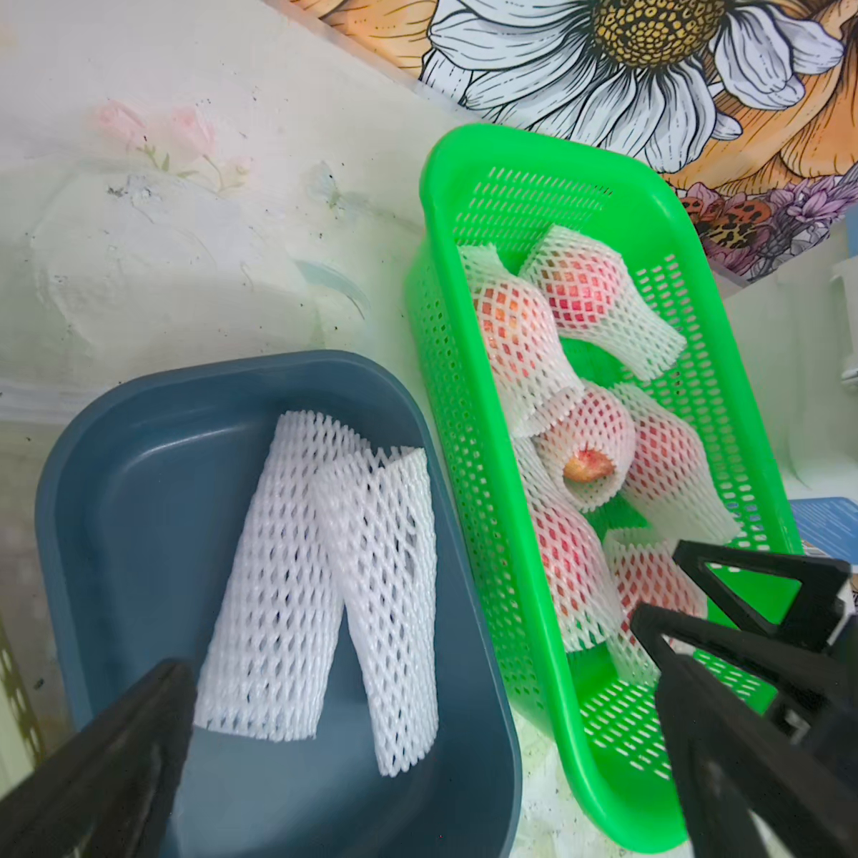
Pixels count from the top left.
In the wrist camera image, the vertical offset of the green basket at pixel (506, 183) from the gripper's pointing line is 2.9 inches up.
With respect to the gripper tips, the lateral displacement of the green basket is 1.9 inches to the right.
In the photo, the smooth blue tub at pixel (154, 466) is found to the left of the gripper.
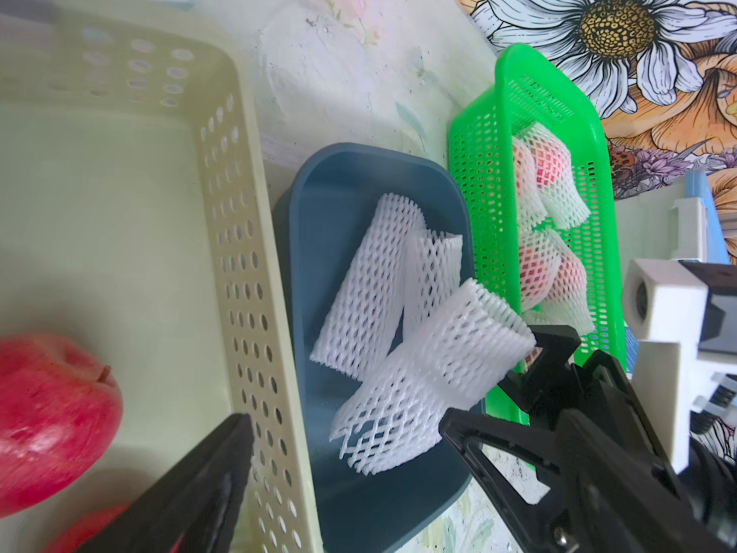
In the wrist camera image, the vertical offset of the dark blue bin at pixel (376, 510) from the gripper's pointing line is 7.0 inches down.
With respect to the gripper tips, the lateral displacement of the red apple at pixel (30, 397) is 5.5 inches to the left.
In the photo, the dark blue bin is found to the left of the gripper.
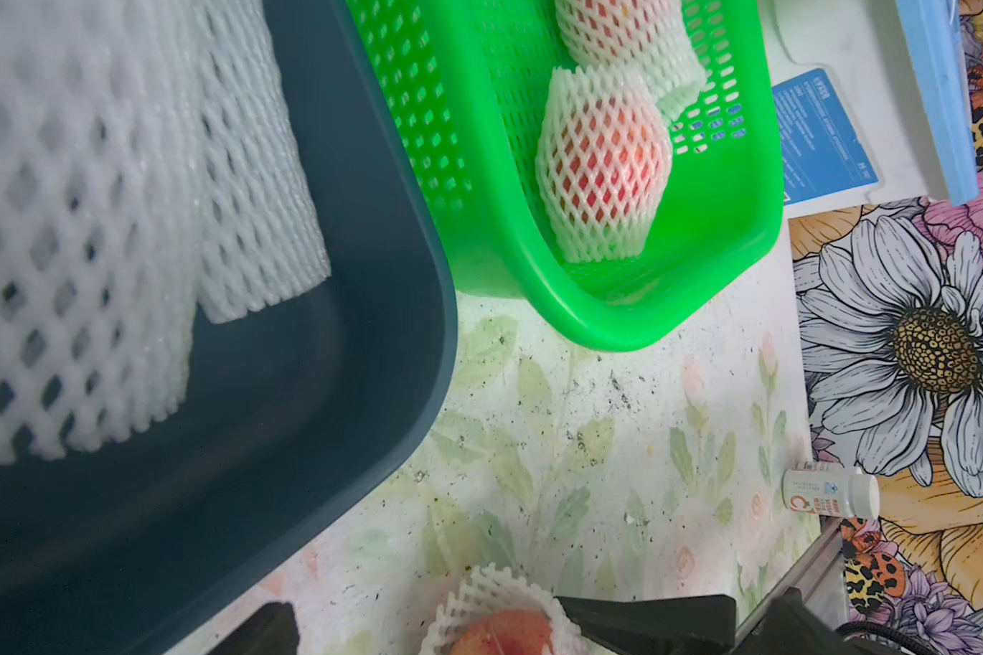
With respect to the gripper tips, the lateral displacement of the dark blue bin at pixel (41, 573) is 5.3 inches to the left.
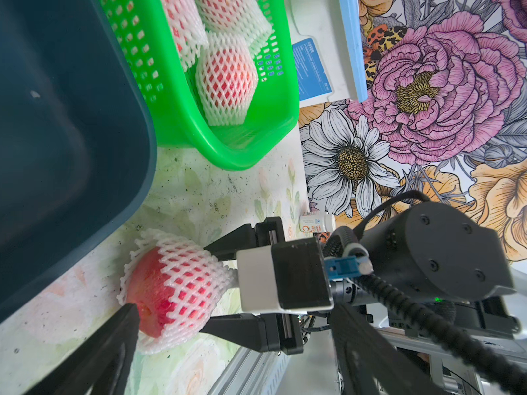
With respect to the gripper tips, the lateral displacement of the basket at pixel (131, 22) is 2.4 inches to the left.
